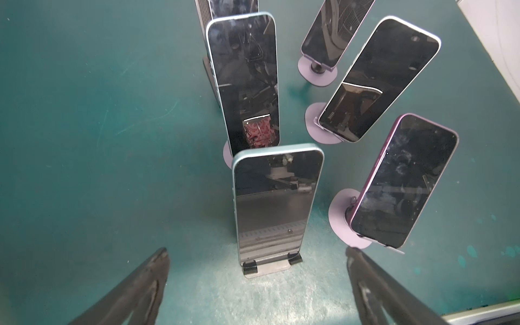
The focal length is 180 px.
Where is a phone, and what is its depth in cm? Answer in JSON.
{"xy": [399, 49], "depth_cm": 21.0}
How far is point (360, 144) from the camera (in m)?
0.342
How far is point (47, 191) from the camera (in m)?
0.252
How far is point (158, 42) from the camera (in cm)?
35.9
